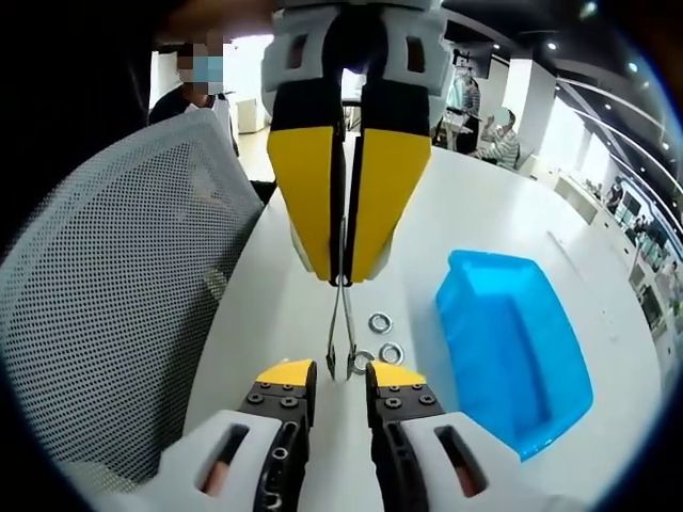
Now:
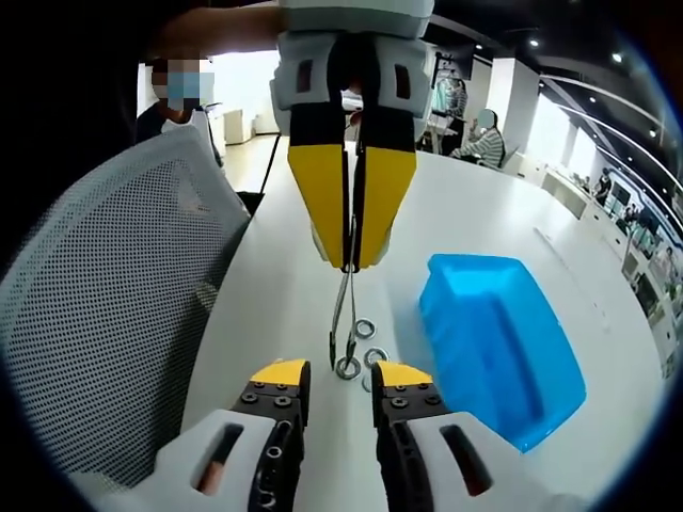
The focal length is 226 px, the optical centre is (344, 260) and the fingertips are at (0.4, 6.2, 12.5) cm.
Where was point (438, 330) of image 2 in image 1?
[454, 329]
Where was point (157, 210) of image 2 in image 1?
[169, 195]
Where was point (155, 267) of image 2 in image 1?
[164, 255]
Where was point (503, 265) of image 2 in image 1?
[519, 265]
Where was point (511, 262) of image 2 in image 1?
[527, 263]
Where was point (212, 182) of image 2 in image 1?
[228, 169]
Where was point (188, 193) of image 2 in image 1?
[202, 178]
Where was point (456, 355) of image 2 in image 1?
[472, 356]
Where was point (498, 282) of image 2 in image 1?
[515, 282]
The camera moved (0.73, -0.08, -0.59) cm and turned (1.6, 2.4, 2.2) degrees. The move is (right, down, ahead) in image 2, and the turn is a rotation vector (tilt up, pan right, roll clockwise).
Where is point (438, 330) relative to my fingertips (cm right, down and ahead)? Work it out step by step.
Same point in image 1: (454, 329)
Lens distortion: too large to triangulate
Depth by eye ≈ 16.1 cm
Right of the camera ≈ 7.4 cm
Down from the camera ≈ 5.5 cm
Offset = (right, down, depth) − fingertips = (7.4, 5.5, 16.1) − (0.4, 6.2, 12.5) = (7.0, -0.7, 3.6) cm
Between the fingers? no
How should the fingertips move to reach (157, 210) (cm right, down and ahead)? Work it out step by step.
Same point in image 1: (169, 195)
Lens distortion: too large to triangulate
Depth by eye ≈ 15.9 cm
Right of the camera ≈ -18.1 cm
Down from the camera ≈ -4.8 cm
Offset = (right, down, depth) − fingertips = (-18.1, -4.8, 15.9) − (0.4, 6.2, 12.5) = (-18.5, -11.0, 3.4) cm
Between the fingers? no
